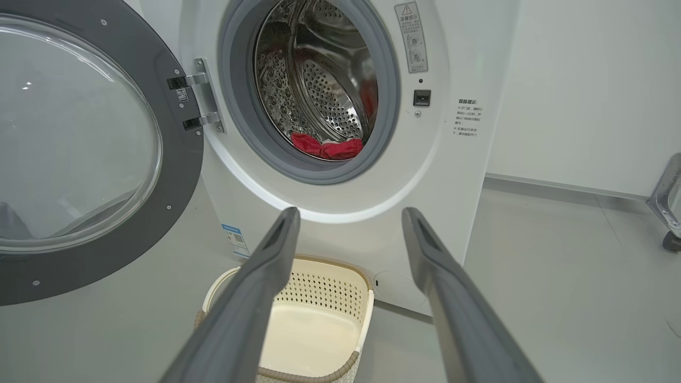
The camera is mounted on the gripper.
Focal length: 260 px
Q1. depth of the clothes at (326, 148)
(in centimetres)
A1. 53.4 cm.

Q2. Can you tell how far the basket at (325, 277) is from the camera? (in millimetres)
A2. 565 mm.

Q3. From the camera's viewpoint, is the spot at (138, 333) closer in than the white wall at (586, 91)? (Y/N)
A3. Y.

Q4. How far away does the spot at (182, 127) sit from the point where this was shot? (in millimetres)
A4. 453 mm.

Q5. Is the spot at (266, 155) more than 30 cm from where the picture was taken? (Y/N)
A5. Y.

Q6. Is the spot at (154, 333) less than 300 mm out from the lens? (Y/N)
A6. N.

